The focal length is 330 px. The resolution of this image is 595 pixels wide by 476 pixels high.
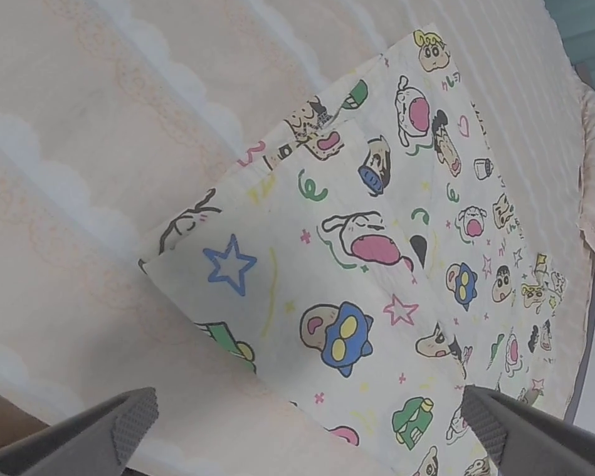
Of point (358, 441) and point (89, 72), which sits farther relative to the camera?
point (358, 441)

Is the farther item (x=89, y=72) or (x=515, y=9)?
(x=515, y=9)

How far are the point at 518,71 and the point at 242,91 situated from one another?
0.527m

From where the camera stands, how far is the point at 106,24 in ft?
0.412

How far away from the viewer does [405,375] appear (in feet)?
0.724

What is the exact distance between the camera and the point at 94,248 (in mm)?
125

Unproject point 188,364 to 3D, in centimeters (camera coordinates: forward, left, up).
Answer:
(14.6, 5.2, -6.0)

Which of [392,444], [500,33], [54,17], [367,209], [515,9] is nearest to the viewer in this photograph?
[54,17]

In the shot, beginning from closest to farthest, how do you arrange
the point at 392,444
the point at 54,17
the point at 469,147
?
1. the point at 54,17
2. the point at 392,444
3. the point at 469,147

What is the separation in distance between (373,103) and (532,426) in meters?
0.217

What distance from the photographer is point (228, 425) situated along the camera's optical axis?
15.6 cm

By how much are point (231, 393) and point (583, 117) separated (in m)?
1.269

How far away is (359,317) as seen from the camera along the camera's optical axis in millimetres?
192

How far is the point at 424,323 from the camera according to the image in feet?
0.679

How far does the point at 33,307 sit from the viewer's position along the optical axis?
0.110m

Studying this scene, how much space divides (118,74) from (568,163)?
34.50 inches

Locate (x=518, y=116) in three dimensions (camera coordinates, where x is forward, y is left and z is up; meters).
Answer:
(0.416, -0.335, 0.186)

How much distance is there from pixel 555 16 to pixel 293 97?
160.1cm

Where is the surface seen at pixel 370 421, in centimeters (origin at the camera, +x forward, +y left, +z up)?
(20.5, -5.0, -12.8)

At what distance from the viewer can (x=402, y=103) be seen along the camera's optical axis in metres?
0.242

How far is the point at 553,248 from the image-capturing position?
0.497m

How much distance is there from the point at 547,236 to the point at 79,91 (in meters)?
0.639
